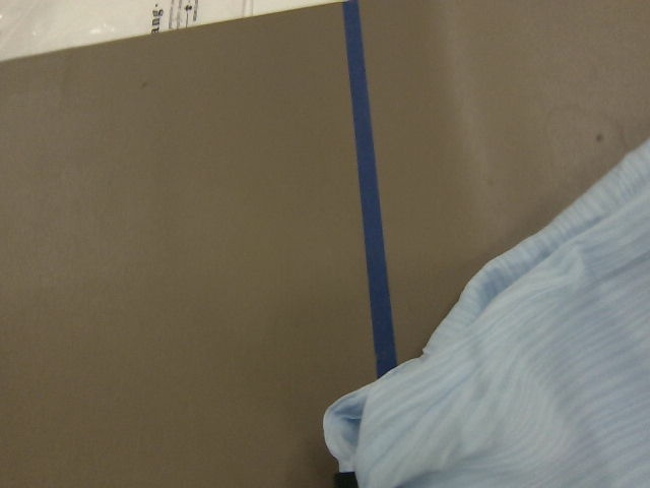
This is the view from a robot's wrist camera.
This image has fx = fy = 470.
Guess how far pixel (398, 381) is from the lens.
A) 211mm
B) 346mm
A
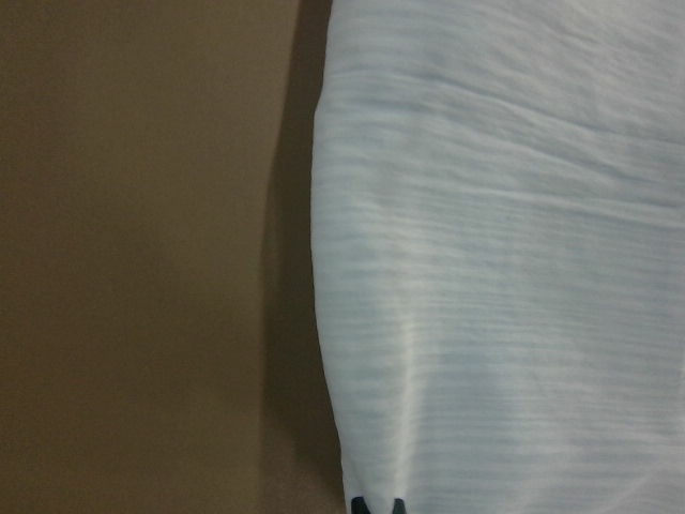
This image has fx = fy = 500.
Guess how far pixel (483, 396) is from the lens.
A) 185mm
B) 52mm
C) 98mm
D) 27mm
A
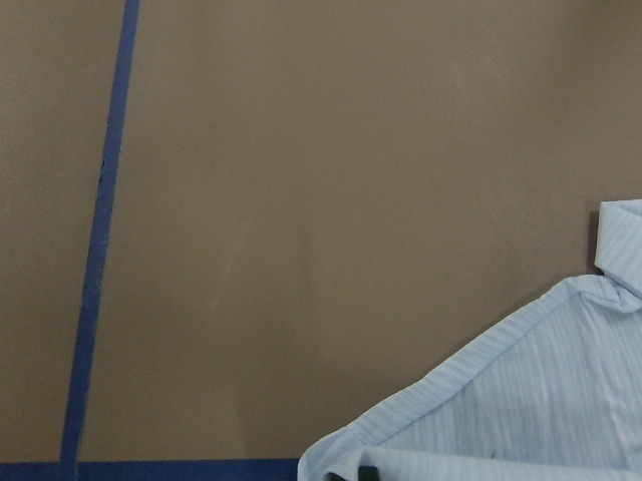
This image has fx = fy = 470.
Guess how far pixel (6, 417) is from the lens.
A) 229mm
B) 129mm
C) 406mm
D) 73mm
A
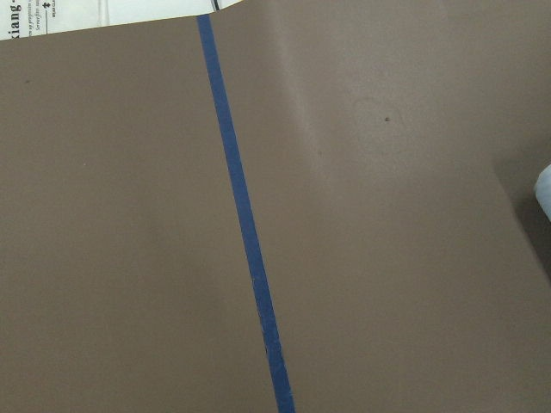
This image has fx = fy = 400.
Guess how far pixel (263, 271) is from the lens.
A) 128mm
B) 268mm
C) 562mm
B
